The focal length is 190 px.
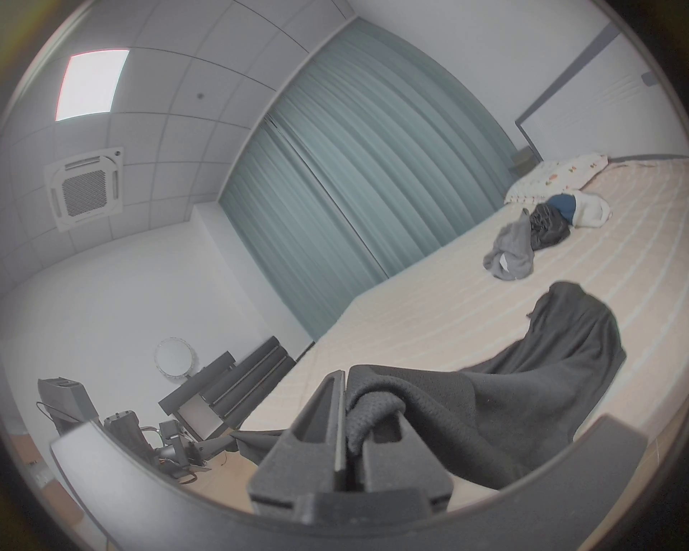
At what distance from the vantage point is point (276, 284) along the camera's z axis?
2.699 meters

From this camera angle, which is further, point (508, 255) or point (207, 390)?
point (207, 390)

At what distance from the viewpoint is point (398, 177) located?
1536 mm

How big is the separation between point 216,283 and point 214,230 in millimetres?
817

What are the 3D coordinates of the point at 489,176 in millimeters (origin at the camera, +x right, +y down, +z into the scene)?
(1242, -846, 1212)

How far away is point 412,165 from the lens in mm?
1443

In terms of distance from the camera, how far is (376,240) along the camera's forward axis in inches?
71.87

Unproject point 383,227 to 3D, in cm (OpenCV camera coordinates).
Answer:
(38.7, -46.9, 175.4)

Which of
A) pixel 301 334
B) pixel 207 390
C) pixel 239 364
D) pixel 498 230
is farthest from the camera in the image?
pixel 301 334

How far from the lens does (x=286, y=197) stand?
2.103 meters

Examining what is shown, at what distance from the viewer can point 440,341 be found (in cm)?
45.7

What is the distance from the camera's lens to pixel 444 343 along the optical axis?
1.442ft

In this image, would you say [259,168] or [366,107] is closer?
[366,107]

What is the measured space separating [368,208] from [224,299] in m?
2.362

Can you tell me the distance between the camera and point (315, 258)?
87.46 inches

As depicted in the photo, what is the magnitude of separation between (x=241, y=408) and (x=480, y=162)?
3438mm

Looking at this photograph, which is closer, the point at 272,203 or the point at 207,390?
the point at 207,390

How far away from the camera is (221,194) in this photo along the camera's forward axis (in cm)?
260.9

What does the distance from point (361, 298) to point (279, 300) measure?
1.599 metres

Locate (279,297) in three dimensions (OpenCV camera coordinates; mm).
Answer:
(-993, 338, 2762)

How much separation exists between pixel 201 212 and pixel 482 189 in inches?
142.18

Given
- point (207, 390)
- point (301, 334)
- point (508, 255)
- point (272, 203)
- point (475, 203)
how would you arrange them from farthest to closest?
point (301, 334) → point (272, 203) → point (207, 390) → point (475, 203) → point (508, 255)

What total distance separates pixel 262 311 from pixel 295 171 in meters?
1.881
